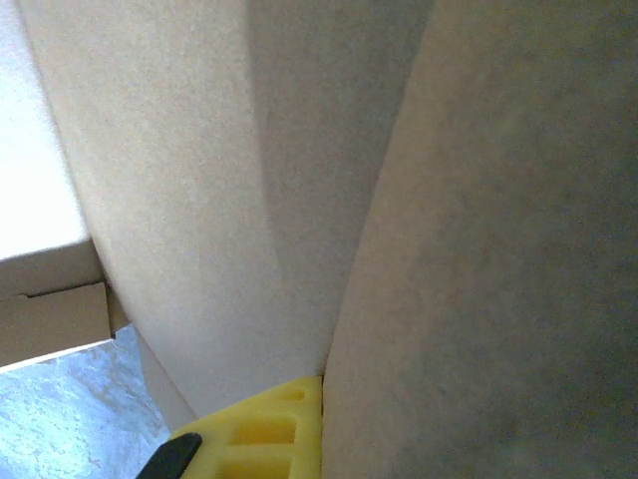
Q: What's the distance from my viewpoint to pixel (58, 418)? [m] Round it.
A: 0.28 meters
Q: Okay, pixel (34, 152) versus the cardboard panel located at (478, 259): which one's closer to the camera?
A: the cardboard panel located at (478, 259)
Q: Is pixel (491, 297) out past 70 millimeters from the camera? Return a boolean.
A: false
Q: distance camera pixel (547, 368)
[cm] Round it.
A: 4 centimeters
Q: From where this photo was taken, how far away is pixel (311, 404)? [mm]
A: 73 millimeters
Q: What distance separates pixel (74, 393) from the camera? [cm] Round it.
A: 29 centimeters
